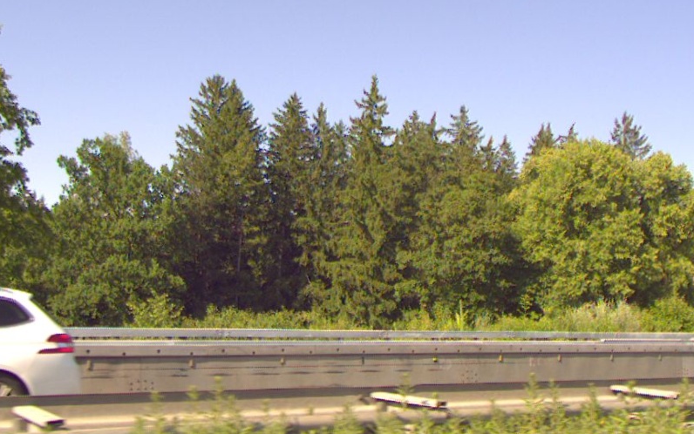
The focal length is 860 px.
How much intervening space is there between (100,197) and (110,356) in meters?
65.0

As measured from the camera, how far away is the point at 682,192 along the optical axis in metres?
72.8

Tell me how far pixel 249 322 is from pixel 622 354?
8.41 metres

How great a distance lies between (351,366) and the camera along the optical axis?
43.5 ft

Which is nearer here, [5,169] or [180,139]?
[5,169]

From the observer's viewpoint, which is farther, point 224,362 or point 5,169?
point 5,169

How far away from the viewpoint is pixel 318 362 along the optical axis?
12895 mm

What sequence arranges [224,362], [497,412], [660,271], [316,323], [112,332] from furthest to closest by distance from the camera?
1. [660,271]
2. [316,323]
3. [224,362]
4. [112,332]
5. [497,412]

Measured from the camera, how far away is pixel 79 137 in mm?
71559

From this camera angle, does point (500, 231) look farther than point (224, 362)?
Yes

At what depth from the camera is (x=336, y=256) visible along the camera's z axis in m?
75.6

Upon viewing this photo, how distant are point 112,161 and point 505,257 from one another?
3312cm

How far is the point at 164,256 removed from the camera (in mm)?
71531

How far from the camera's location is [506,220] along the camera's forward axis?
7332 cm

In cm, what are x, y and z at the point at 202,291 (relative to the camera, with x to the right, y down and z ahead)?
(-1316, 649, 7701)

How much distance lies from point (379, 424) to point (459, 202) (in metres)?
67.9

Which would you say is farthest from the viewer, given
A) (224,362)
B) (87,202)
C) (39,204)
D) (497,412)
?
(87,202)

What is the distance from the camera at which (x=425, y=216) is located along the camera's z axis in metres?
70.6

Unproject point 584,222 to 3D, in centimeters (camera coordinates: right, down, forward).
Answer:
(1850, 60, 7017)

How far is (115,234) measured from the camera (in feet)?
222

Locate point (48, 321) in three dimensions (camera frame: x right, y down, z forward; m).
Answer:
(-2.93, 0.97, 8.12)

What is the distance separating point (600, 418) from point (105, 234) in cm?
6865

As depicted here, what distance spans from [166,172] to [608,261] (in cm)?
3728
